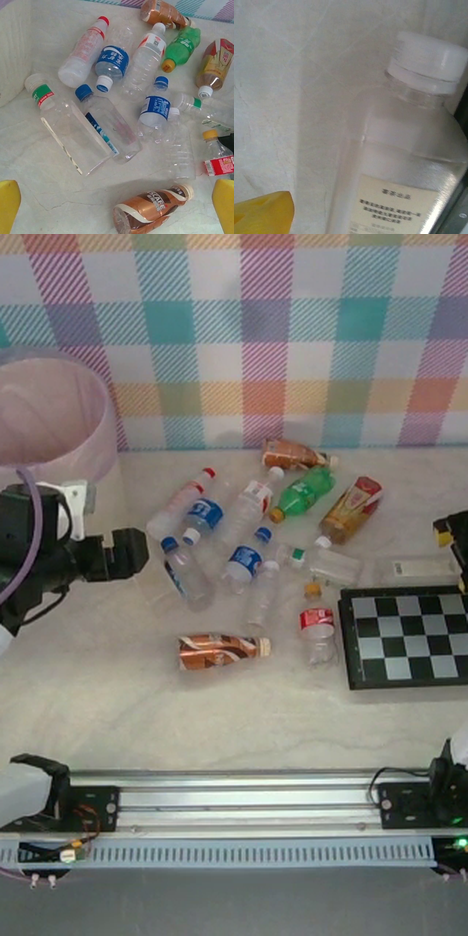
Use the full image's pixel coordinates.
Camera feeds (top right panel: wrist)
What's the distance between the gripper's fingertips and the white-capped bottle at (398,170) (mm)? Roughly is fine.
22

